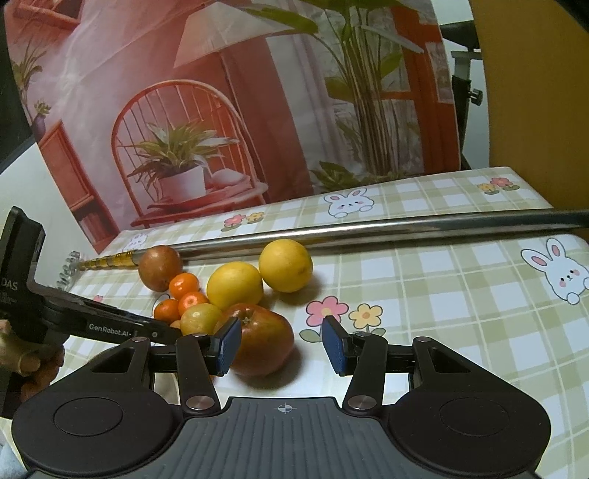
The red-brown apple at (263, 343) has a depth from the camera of 19.7 centimetres.
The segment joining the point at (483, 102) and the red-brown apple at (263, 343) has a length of 94.6 centimetres.
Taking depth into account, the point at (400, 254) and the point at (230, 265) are 18.5 centimetres apart.
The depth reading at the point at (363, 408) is 5.6 centimetres.
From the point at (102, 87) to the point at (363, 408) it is 84.7 centimetres.
